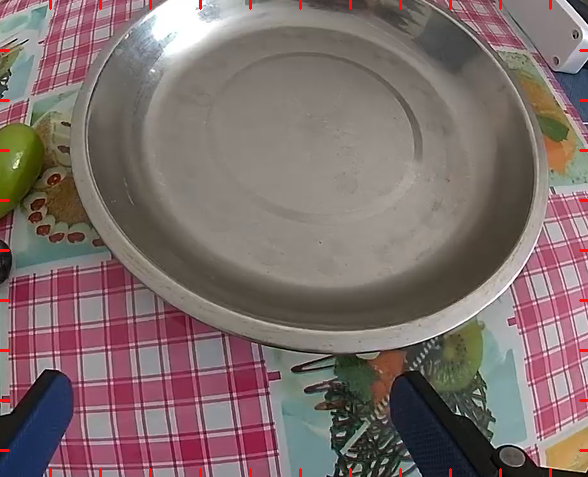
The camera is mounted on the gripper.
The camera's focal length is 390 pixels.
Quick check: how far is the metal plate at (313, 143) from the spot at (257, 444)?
5.7 in

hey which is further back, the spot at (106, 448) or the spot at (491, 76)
The spot at (491, 76)

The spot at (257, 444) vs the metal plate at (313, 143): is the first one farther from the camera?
Nope

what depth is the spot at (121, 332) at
6.2 in

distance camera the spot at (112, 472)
5.2 in

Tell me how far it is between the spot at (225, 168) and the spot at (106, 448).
5.6 in

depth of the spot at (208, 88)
8.2 in

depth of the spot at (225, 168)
7.4 in

